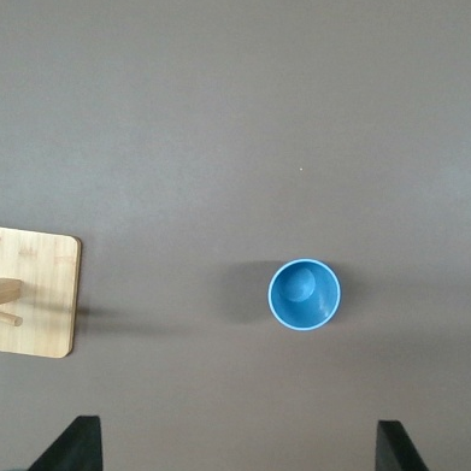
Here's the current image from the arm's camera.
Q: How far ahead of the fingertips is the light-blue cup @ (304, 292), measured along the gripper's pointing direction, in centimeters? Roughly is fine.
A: Looks like 45 centimeters.
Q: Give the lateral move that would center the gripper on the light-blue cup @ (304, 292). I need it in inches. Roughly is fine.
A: For the light-blue cup @ (304, 292): 2 inches right.
